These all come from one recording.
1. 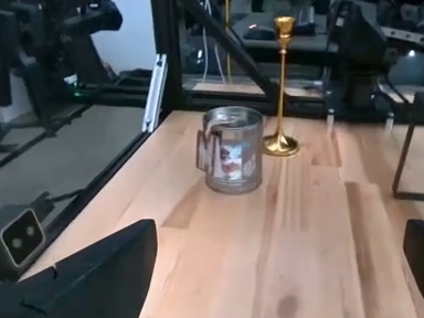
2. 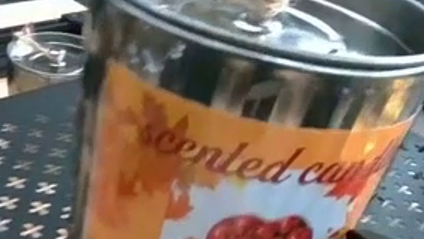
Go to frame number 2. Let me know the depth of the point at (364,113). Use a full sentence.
The point at (364,113) sits 0.089 metres from the camera.

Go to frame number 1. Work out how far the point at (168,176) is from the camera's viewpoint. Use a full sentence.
The camera sees the point at (168,176) at a depth of 0.510 metres.

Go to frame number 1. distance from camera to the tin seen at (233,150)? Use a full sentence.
In camera coordinates, the tin seen at (233,150) has a depth of 0.429 metres.

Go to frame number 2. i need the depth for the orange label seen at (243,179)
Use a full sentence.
Measured from the camera, the orange label seen at (243,179) is 0.089 metres away.

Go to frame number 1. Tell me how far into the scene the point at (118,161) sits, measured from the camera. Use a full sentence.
Seen from the camera, the point at (118,161) lies at a depth of 0.550 metres.

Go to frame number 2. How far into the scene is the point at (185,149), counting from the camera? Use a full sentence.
The estimated depth of the point at (185,149) from the camera is 0.089 metres.

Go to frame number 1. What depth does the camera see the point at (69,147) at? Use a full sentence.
The distance from the camera to the point at (69,147) comes out to 2.283 metres.

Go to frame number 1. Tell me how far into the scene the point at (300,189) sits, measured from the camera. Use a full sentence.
The distance between the lens and the point at (300,189) is 0.463 metres.

